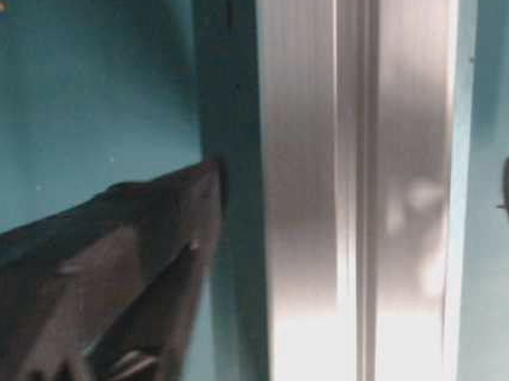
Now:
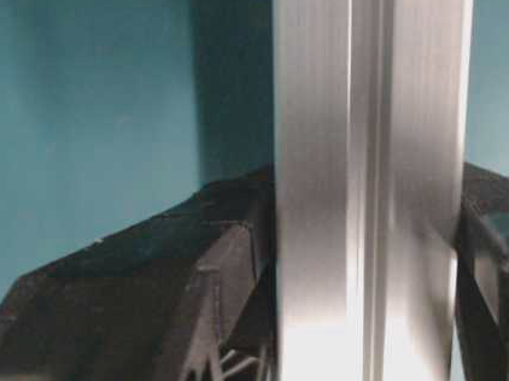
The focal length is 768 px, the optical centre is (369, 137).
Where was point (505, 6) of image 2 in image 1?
out of view
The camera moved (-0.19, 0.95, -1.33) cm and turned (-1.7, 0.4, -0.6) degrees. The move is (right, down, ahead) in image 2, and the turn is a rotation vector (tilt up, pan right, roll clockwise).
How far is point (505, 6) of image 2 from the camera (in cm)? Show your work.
Match in image 1: out of view, so can't triangulate
Depth by eye ≈ 18.9 cm
